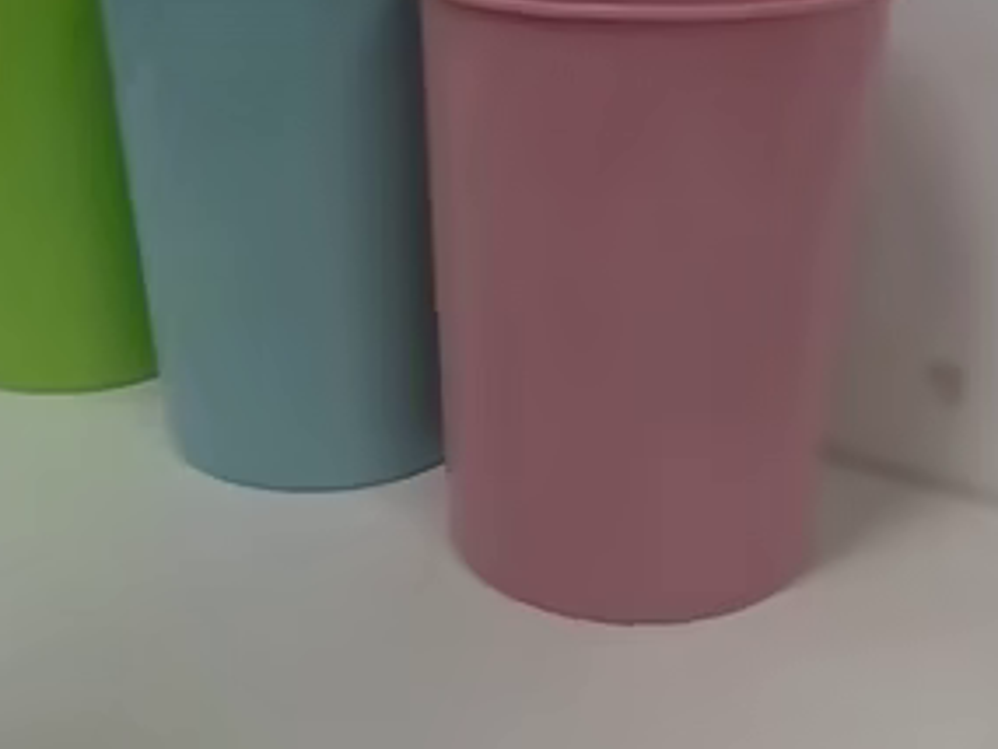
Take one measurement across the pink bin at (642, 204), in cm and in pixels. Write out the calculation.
Real size ≈ 14.2 cm
Edges: (439, 276), (842, 276)
Size in the image = 842 - 439 = 403 px
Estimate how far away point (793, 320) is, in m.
0.473
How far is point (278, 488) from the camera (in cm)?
61.1
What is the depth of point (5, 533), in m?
0.585
